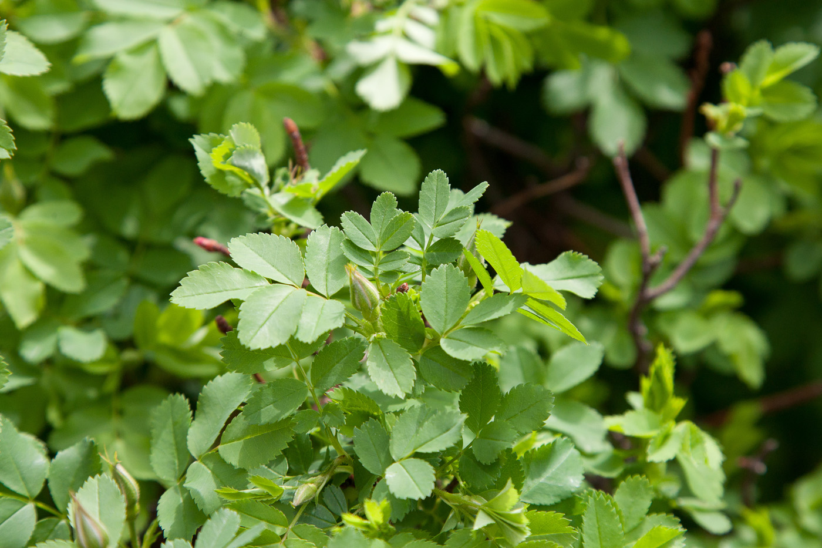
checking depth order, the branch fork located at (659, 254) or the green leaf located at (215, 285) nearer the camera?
green leaf
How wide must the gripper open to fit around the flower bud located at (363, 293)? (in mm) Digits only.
7
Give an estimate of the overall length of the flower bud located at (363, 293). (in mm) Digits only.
17
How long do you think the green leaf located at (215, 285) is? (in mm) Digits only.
25
